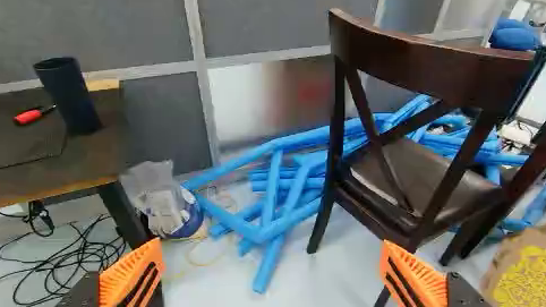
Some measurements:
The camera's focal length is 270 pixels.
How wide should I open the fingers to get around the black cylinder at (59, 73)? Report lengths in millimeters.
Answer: 80 mm
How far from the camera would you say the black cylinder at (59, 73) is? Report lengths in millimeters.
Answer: 603 mm
